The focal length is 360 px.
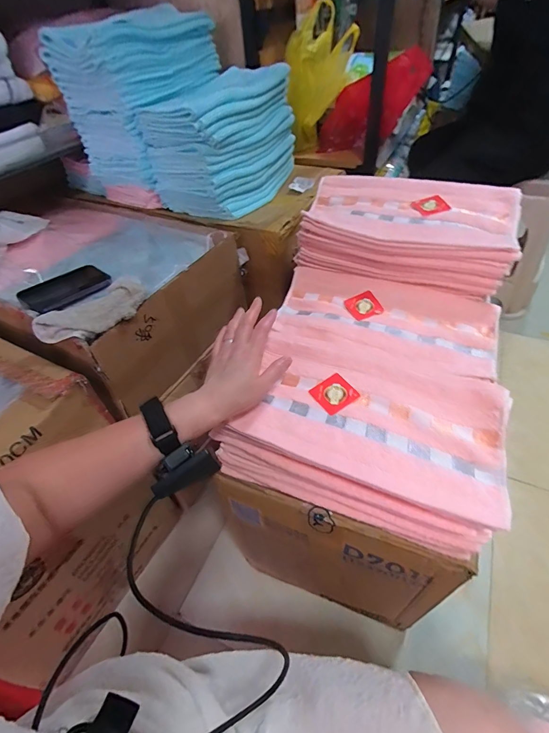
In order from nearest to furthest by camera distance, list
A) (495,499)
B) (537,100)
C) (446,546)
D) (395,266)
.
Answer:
(495,499)
(446,546)
(395,266)
(537,100)

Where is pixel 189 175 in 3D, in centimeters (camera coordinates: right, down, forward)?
(-18.1, -40.8, 76.3)

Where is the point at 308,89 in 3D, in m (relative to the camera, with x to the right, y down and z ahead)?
(0.094, -0.756, 0.977)

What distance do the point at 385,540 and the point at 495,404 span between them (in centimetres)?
21.4

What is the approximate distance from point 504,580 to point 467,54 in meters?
1.758

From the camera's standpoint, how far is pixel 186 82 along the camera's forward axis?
32.17 inches

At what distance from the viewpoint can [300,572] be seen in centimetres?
70.0

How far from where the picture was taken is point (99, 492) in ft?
1.132

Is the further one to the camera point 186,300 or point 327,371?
point 186,300

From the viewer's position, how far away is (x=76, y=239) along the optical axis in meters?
0.809

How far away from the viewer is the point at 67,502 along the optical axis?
329mm

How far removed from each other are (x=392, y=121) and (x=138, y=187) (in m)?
0.696

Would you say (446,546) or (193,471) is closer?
(193,471)

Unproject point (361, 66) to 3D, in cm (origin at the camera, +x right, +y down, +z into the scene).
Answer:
(26.1, -89.3, 106.4)

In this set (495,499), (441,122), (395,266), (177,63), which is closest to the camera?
(495,499)

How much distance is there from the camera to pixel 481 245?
0.523 meters

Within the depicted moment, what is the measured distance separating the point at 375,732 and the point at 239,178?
90.3 cm

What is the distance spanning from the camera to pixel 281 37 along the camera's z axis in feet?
3.227

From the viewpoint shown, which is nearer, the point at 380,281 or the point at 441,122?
the point at 380,281

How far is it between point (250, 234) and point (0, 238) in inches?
19.82

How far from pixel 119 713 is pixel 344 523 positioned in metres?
0.293

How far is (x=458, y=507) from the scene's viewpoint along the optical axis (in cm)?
36.7

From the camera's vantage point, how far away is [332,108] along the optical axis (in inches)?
41.14
